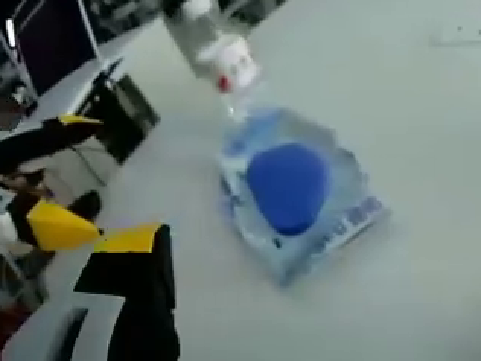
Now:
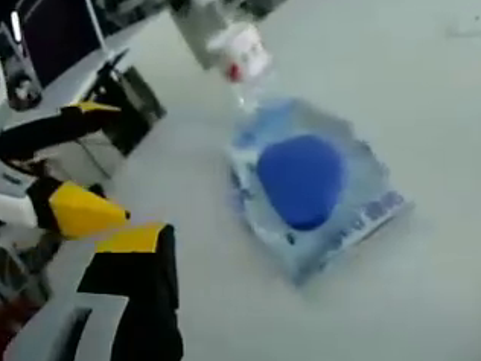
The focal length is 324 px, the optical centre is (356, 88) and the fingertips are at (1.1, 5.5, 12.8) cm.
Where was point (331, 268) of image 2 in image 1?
[315, 271]
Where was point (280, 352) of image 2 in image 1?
[269, 352]
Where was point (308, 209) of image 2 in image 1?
[293, 215]
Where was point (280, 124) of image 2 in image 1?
[268, 132]
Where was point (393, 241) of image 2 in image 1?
[372, 246]
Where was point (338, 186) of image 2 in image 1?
[322, 193]
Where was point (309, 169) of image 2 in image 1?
[295, 177]
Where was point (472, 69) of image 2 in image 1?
[455, 78]
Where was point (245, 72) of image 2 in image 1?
[235, 83]
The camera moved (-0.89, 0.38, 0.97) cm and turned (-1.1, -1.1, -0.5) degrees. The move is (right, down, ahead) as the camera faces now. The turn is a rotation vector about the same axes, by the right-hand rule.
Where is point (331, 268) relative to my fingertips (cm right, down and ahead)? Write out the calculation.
Match in image 1: (315, 271)
Lens distortion: too large to triangulate
Depth by eye: about 20.3 cm
Right of the camera: about -1.8 cm
Down from the camera: about 12.7 cm
Offset = (right, down, depth) - fingertips = (-1.8, 12.7, 20.3) - (1.1, 5.5, 12.8) = (-2.9, 7.2, 7.5) cm
Between the fingers? no
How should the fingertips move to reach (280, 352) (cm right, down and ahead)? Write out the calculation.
Match in image 1: (269, 352)
Lens distortion: too large to triangulate
Depth by eye: about 15.7 cm
Right of the camera: about -5.0 cm
Down from the camera: about 17.6 cm
Offset = (right, down, depth) - fingertips = (-5.0, 17.6, 15.7) - (1.1, 5.5, 12.8) = (-6.1, 12.1, 2.9) cm
Between the fingers? no
